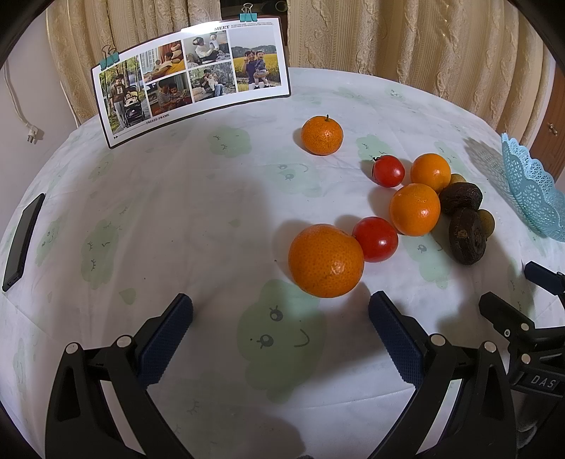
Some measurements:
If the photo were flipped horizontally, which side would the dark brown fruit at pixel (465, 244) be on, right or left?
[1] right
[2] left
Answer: [2] left
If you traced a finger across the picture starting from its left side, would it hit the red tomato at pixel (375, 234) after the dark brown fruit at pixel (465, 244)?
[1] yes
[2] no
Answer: [2] no
